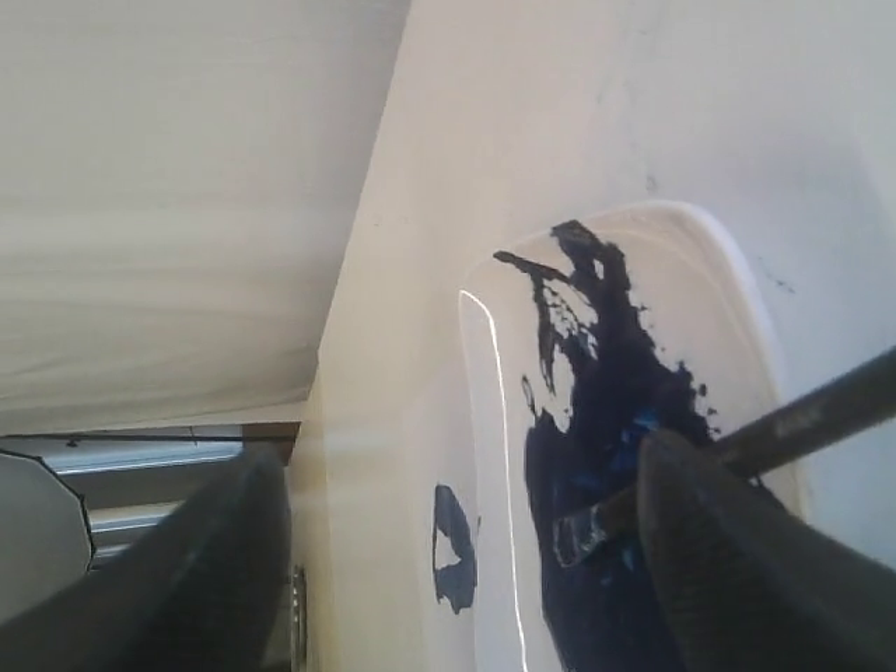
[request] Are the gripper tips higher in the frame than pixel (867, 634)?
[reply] Yes.
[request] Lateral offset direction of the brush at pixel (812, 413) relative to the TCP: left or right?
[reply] Right, that's it.
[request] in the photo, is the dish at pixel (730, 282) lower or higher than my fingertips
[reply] The dish at pixel (730, 282) is higher in the photo.
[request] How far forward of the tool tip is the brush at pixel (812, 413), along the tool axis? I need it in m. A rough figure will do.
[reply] Looks like 0.02 m.
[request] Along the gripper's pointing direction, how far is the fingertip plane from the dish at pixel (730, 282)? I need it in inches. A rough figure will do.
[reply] About 3 in, forward only.
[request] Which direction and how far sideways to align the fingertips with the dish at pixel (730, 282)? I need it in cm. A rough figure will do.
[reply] Approximately 8 cm right.
